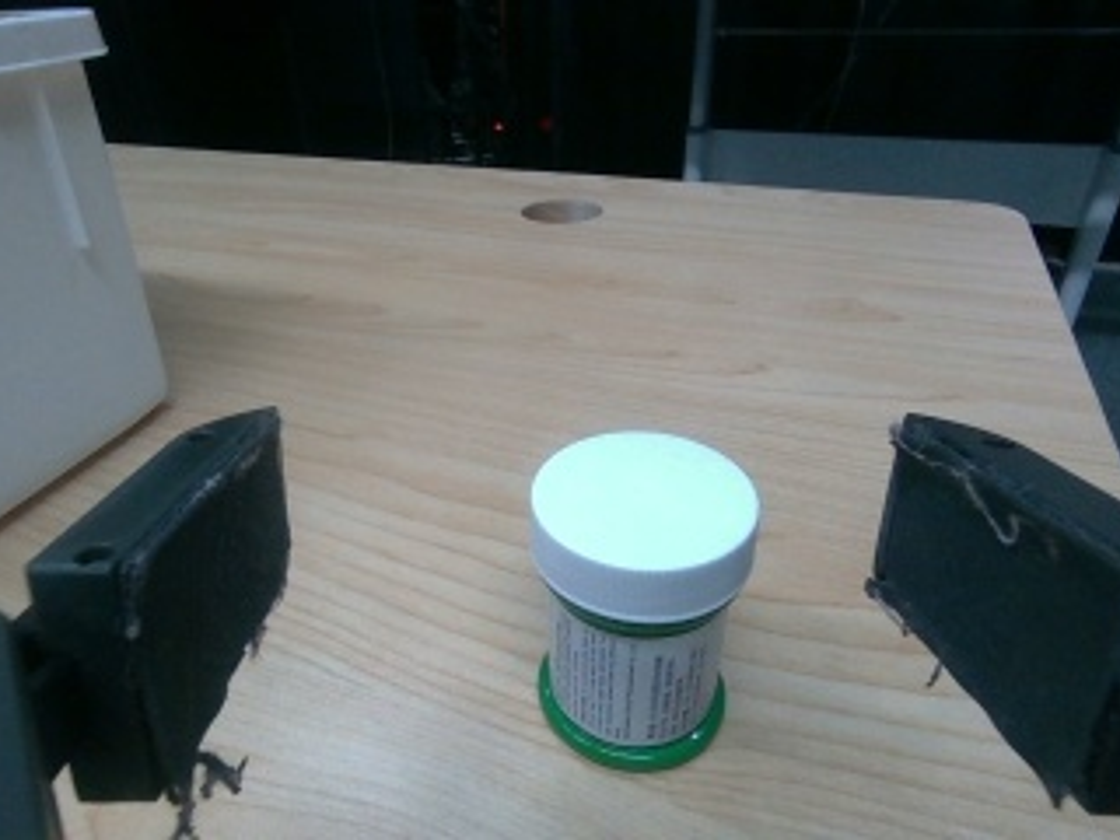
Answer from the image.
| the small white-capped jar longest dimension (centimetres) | 6.5 |
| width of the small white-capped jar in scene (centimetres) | 3.1 |
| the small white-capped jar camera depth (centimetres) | 12.3 |
